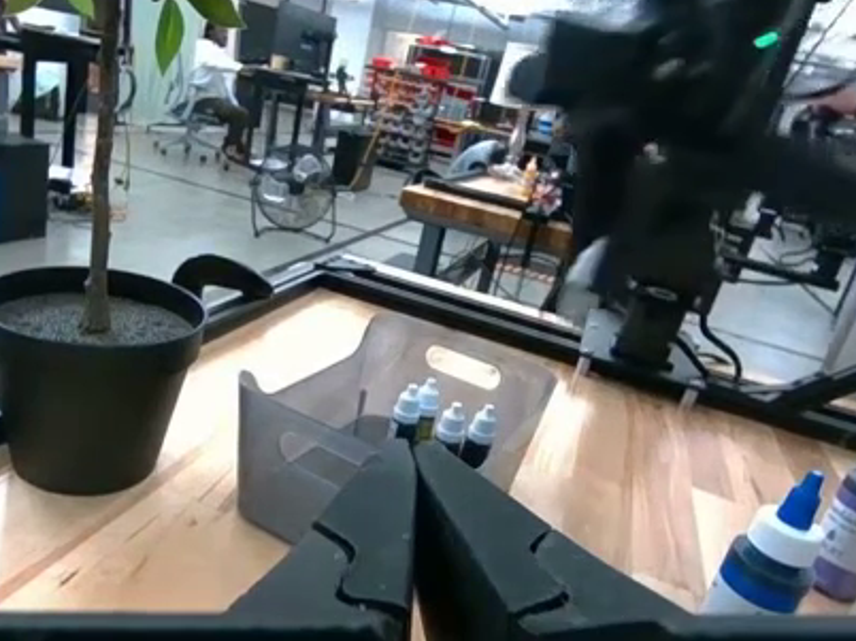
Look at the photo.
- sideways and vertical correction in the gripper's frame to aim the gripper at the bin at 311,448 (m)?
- 0.034m to the left, 0.107m down.
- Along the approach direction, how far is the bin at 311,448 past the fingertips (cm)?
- ~21.8cm.
